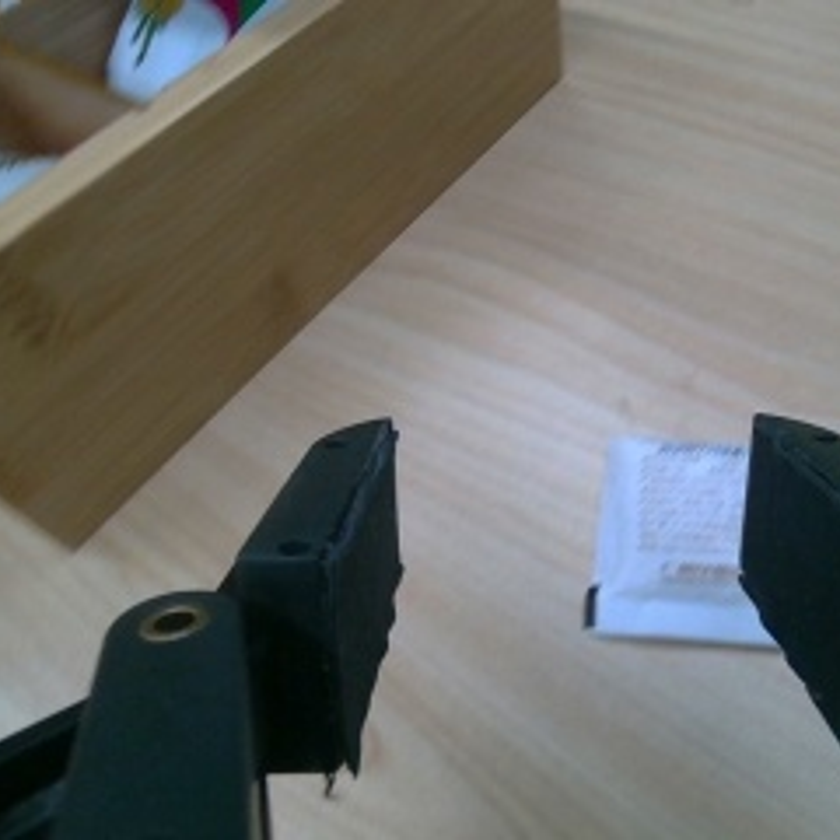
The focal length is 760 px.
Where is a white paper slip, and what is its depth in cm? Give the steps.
Location: (666, 593)
Edges: (678, 637), (692, 442)
Span in the image = √((692 - 678)² + (637 - 442)²) = 196 px
Actual span ≈ 4.6 cm
Depth = focal length · actual span / span in the image = 760 · 4.6 / 196 = 17.8 cm
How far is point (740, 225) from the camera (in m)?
0.230
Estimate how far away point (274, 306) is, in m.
0.210
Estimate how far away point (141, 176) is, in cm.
16.2
